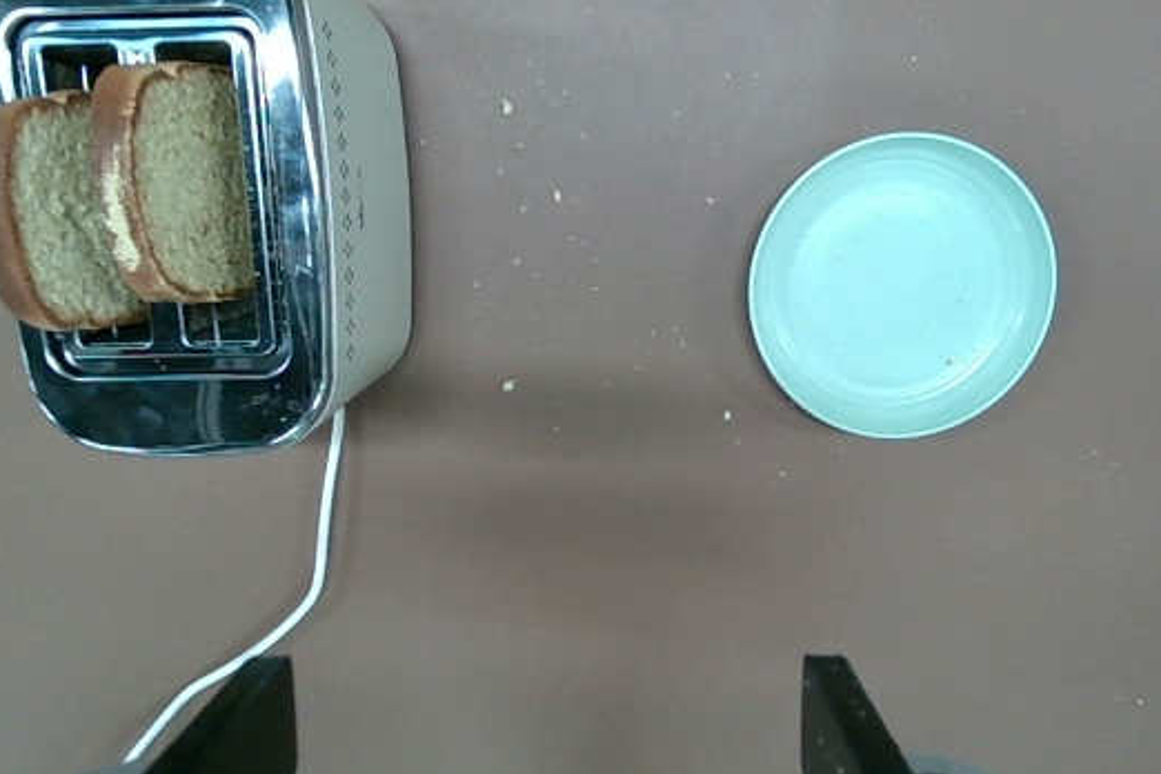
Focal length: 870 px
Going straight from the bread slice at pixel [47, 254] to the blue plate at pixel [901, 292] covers 0.479 metres.
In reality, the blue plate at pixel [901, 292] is 0.197 metres wide.
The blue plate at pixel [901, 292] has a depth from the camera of 0.569 metres.
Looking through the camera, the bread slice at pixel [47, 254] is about 0.364 metres away.
